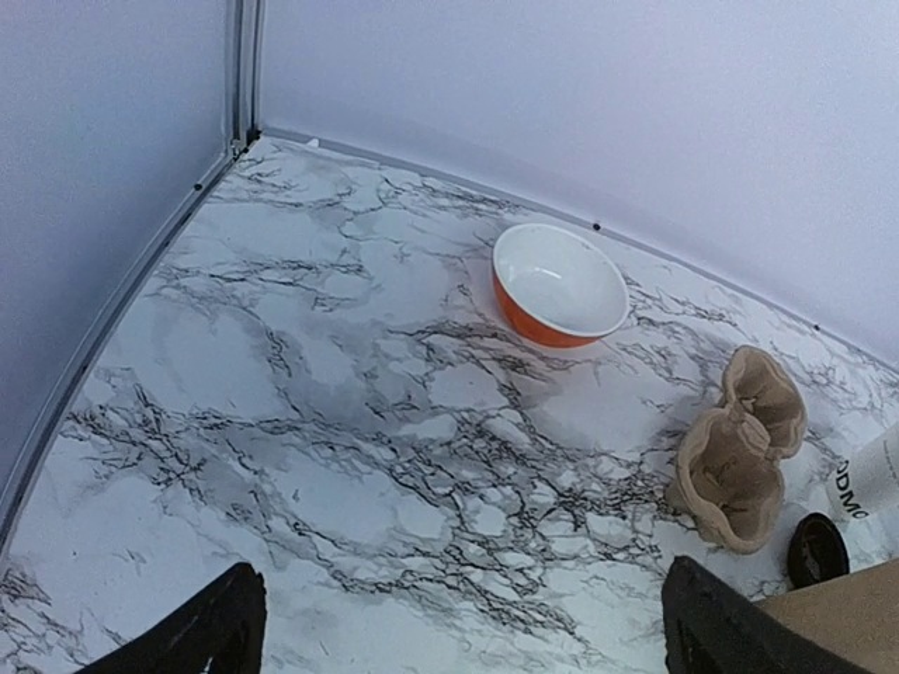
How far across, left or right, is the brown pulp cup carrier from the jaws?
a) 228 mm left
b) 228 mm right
b) 228 mm right
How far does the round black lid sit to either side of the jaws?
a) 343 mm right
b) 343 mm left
a) 343 mm right
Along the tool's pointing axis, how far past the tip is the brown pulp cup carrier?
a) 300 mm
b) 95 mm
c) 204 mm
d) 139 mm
c) 204 mm
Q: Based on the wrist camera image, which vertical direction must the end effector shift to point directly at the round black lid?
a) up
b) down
b) down
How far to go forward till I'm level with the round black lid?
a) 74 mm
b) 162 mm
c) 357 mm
b) 162 mm
